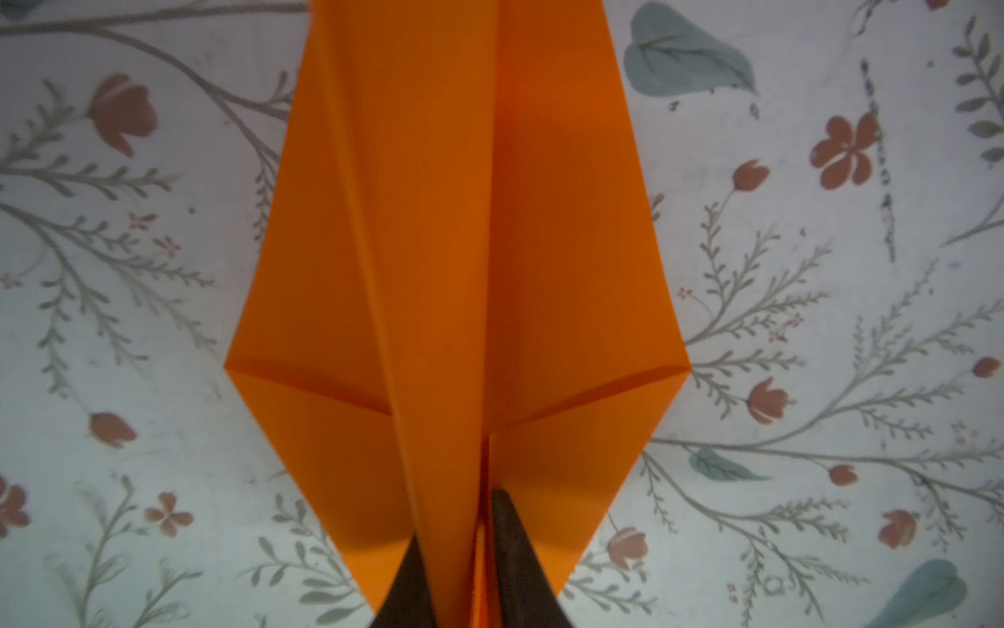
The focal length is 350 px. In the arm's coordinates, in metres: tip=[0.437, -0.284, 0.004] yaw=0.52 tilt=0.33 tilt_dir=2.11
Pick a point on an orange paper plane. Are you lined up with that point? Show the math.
Orange paper plane: pixel (503, 362)
Where the gripper would land: (469, 514)
Error right in the image ≈ 0.009 m
Error up in the image ≈ 0.040 m
Image right, in the arm's axes = (cos(yaw), sin(yaw)) = (cos(0.52), sin(0.52)) = (0.868, 0.497)
Image up, in the arm's axes = (-sin(yaw), cos(yaw)) = (-0.497, 0.868)
Move = error right × image right + error up × image up = 0.009 × (0.868, 0.497) + 0.040 × (-0.497, 0.868) = (-0.012, 0.039) m
Goal = tip + move = (0.437, -0.284) + (-0.012, 0.039) = (0.425, -0.245) m
Distance to move = √((-0.012)² + 0.039²) = 0.041 m
Lined up (within 0.02 m)? 0.041 ≥ 0.02, so no
